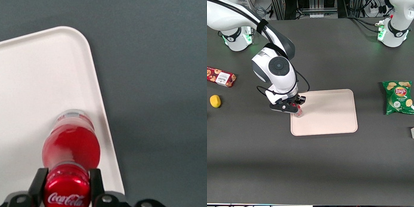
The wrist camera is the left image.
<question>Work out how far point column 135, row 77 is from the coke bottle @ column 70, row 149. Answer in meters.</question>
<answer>~0.172 meters</answer>
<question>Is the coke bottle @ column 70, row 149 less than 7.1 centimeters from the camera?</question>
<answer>nope</answer>
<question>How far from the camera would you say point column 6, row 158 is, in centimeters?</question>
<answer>~30.4 centimeters</answer>
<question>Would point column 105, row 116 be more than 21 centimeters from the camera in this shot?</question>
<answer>yep</answer>
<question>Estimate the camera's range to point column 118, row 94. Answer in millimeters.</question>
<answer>~311 millimeters</answer>
